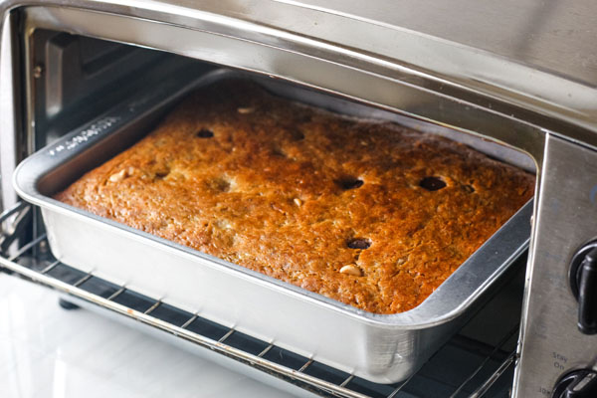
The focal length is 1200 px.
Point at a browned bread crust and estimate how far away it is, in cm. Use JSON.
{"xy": [306, 197], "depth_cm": 77.1}
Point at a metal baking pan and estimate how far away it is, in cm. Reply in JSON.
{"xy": [241, 285], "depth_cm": 70.6}
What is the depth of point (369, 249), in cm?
72.9
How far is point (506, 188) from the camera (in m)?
0.770
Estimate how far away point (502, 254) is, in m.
0.686
